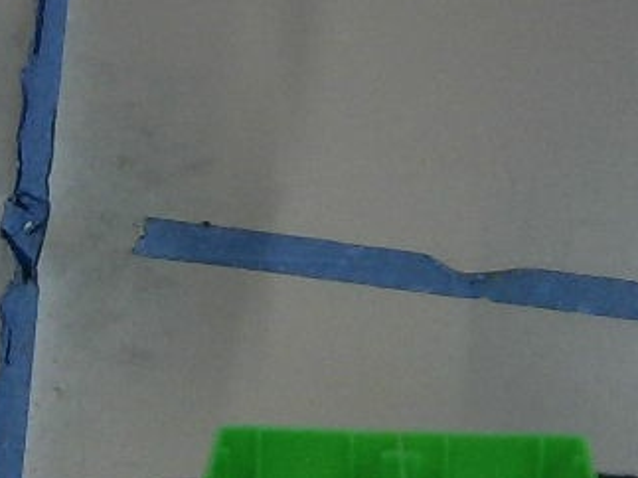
Operator: Find the distance between the point at (394,251) and the camera. Tell me briefly.
Robot: Depth: 23.5cm.
Operator: What's the spatial distance between the point at (30,399) and the point at (313,241)? Tell me briefly.
Robot: Estimated: 8.5cm.
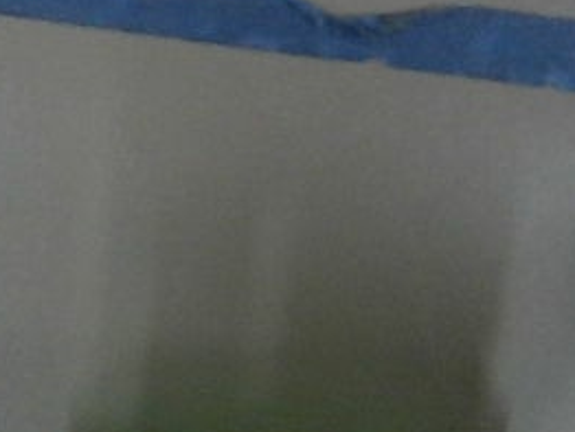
Operator: Find the distance between the point at (396,128) and the camera. Tell me briefly.
Robot: Depth: 15.2cm.
Operator: What's the spatial distance between the point at (34,299) and the point at (437,55)? Tell me briefly.
Robot: Estimated: 7.1cm.
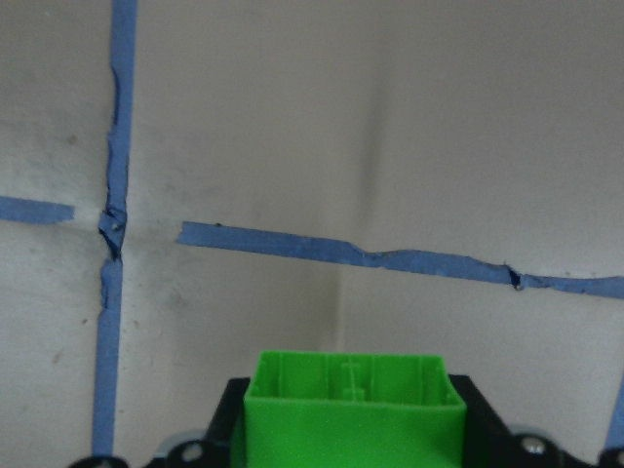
Operator: Find the distance between the point at (194,59) and the camera. Tell me briefly.
Robot: Depth: 18.8cm.
Operator: What's the spatial distance between the point at (594,124) and the point at (203,178)? Tell me briefly.
Robot: Estimated: 16.8cm.
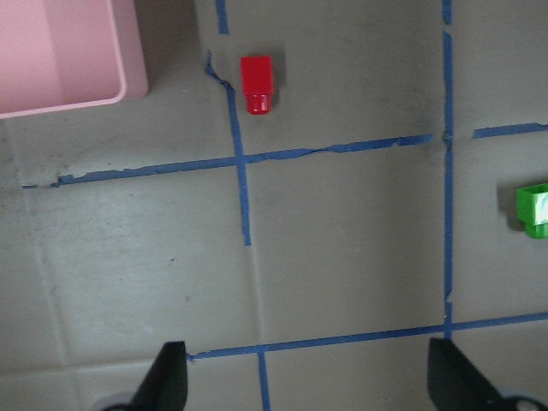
Operator: Find the distance between the point at (134,109) and the camera. Tell me briefly.
Robot: Depth: 44.0cm.
Operator: What's the spatial distance between the point at (378,174) and the point at (487,228)? Tell me briefly.
Robot: Estimated: 15.2cm.
